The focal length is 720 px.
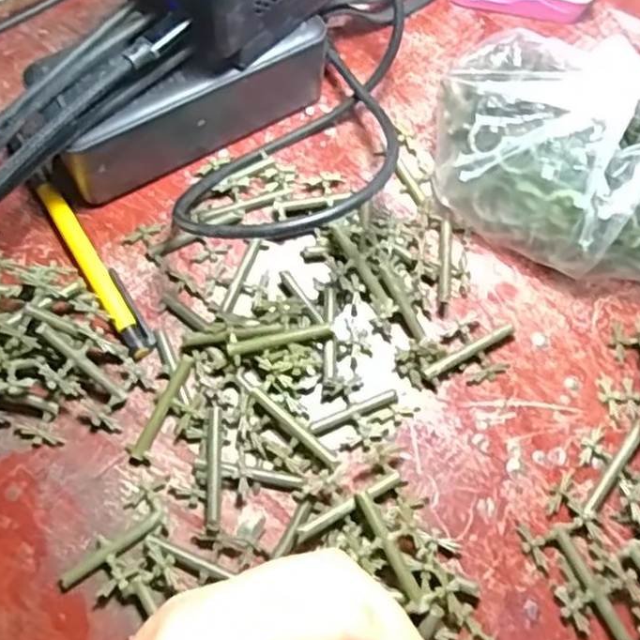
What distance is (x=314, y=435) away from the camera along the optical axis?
0.966ft

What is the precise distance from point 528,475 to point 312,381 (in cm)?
9.3

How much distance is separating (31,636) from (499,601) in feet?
0.564

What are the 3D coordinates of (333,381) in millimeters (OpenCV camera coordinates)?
(5, 24, 300)

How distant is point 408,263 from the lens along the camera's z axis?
12.65 inches

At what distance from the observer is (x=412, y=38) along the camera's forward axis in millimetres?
373

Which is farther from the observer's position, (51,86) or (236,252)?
(236,252)

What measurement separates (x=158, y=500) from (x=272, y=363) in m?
0.069

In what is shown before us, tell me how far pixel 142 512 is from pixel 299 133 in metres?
0.188

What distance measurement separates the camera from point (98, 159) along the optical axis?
30.5 centimetres

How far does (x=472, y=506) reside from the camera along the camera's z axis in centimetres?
29.6

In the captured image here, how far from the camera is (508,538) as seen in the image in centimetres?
29.3

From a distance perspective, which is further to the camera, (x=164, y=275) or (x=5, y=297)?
(x=164, y=275)

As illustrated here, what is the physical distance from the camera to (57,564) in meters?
0.281

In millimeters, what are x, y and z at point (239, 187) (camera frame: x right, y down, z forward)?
(-38, -63, 334)

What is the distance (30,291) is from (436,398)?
0.173 metres

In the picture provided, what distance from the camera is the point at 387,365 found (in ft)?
1.031

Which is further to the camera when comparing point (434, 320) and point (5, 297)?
point (434, 320)

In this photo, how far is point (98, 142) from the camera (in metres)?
0.294

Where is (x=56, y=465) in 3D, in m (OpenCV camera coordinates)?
(-0.106, 0.058, 0.294)

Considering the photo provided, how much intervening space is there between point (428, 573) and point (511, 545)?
3.7 centimetres
